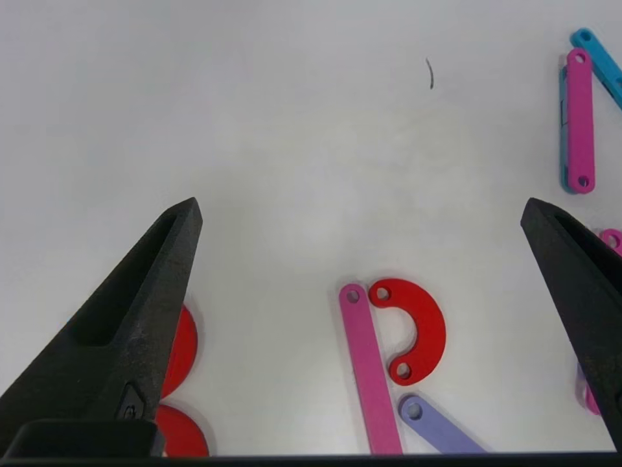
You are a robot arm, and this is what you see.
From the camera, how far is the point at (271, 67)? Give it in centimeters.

32.4 centimeters.

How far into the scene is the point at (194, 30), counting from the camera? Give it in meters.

0.330 meters.

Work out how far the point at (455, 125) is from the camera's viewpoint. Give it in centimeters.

31.9 centimeters.

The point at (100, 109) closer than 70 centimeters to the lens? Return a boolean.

True

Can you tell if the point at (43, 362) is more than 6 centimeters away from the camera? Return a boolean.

True

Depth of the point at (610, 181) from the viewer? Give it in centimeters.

31.4 centimeters.

